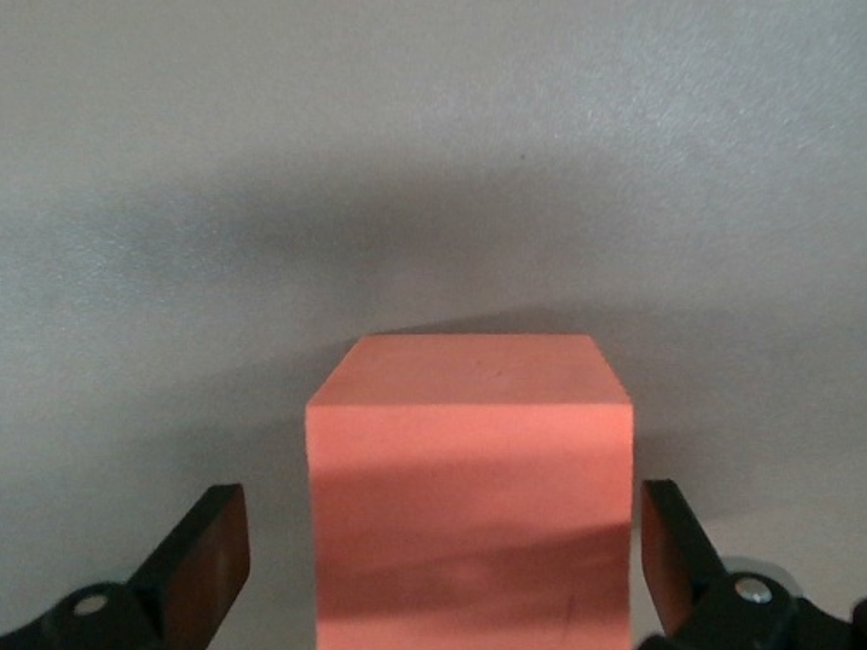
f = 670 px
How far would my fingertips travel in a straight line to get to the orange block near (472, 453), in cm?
My estimate: 4.2 cm.
